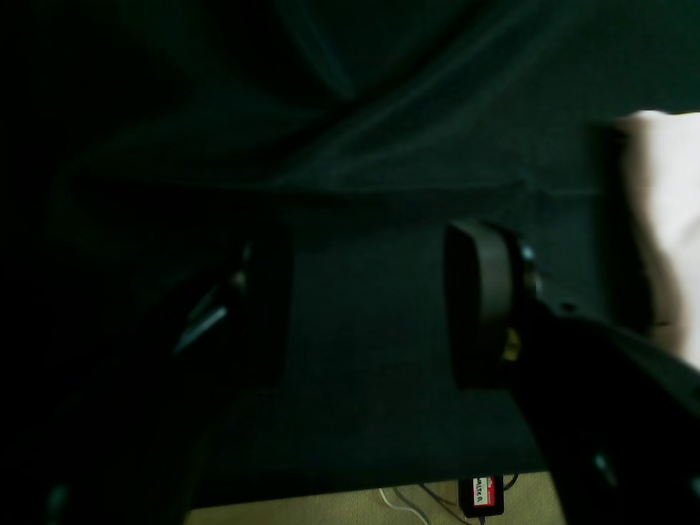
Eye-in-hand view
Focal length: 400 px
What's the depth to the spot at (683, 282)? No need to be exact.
about 9 inches

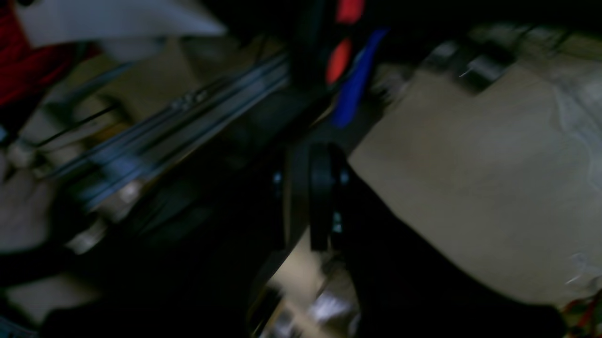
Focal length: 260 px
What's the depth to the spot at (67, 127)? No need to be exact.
about 26 inches

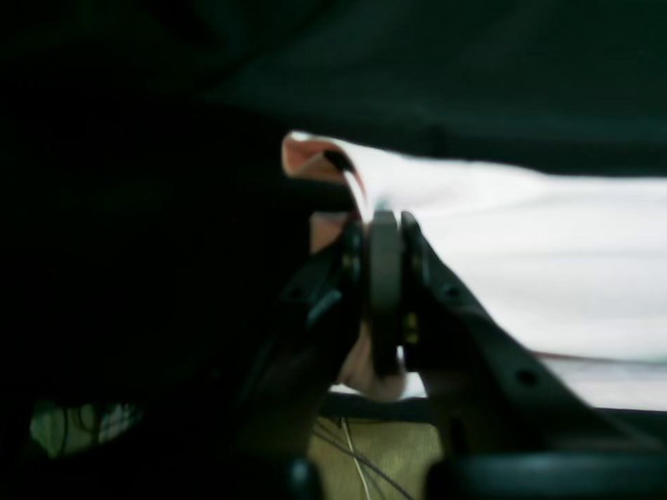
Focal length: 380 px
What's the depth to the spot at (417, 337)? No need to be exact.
about 4 inches

